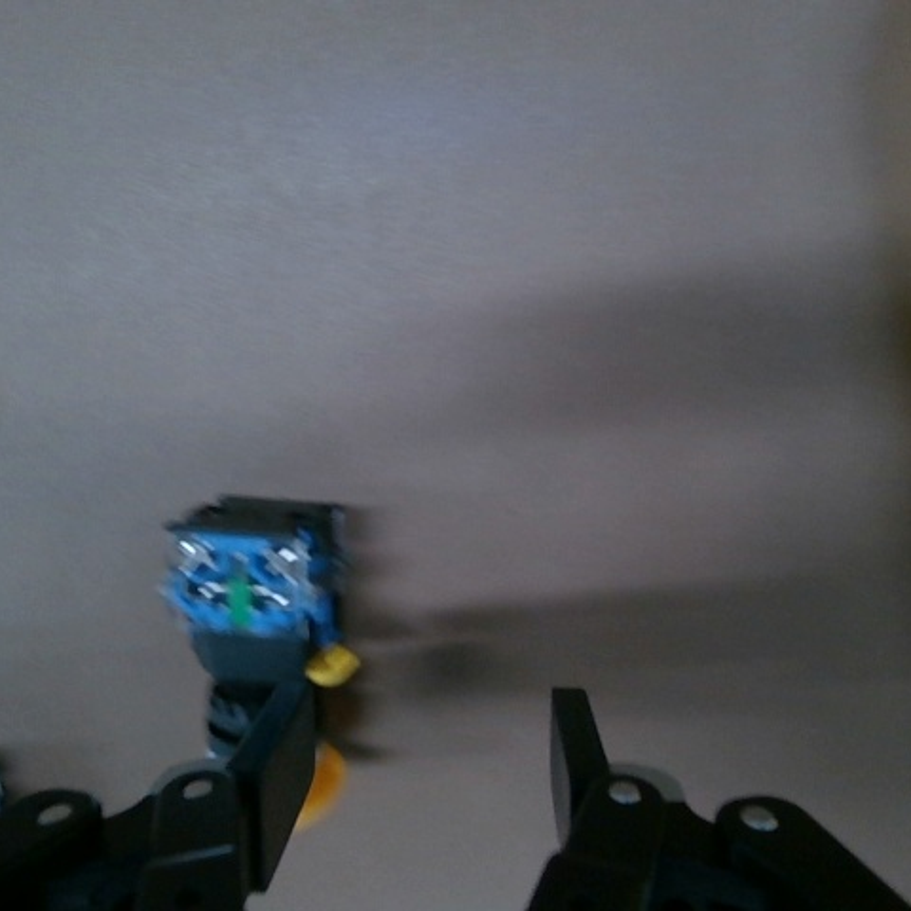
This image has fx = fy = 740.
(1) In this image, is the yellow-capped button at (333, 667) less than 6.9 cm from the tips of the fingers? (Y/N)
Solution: Y
